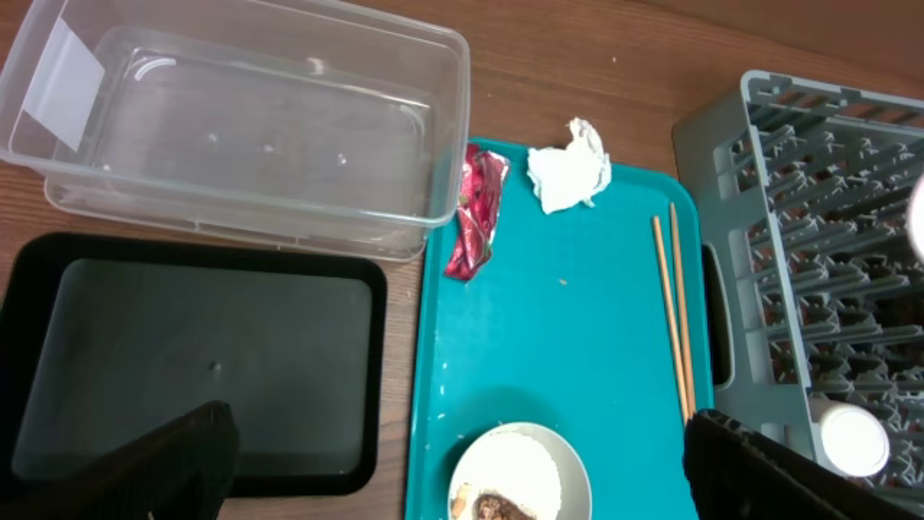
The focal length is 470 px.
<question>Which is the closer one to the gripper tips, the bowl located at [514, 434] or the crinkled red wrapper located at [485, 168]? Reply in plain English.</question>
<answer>Of the bowl located at [514, 434] and the crinkled red wrapper, the fingers are closer to the bowl.</answer>
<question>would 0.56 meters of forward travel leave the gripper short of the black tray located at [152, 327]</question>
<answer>No</answer>
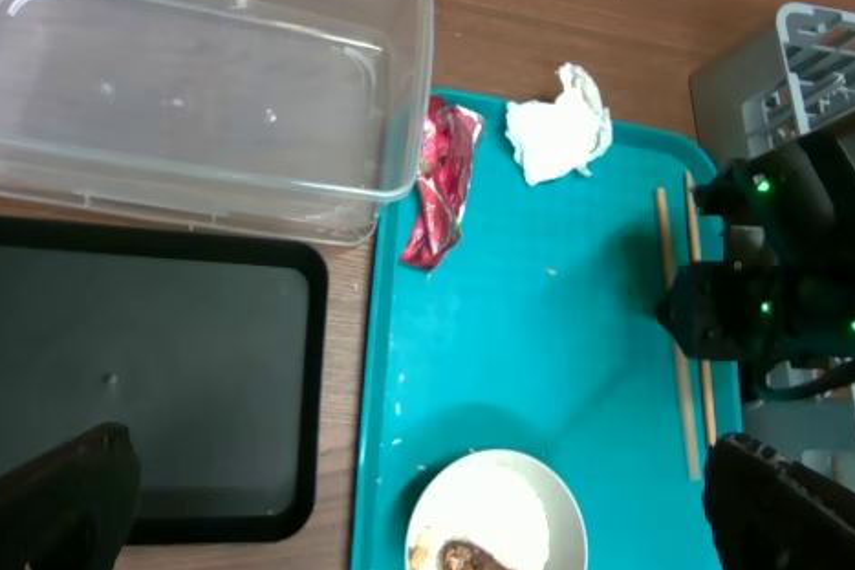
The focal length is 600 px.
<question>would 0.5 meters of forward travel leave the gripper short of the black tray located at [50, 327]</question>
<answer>No</answer>
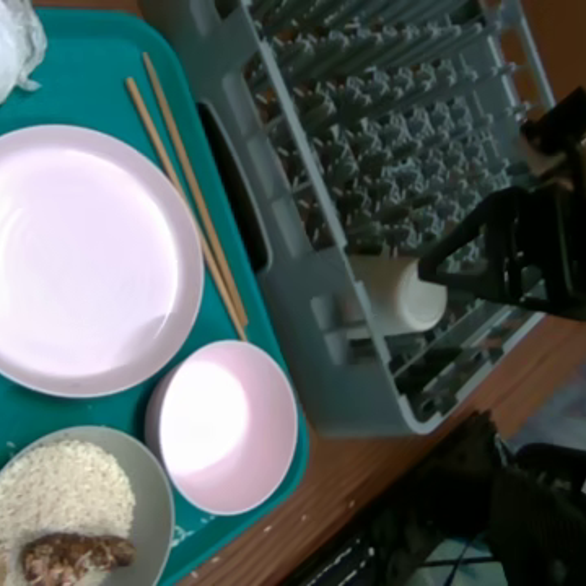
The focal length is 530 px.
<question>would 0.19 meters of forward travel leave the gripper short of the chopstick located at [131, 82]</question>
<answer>Yes</answer>
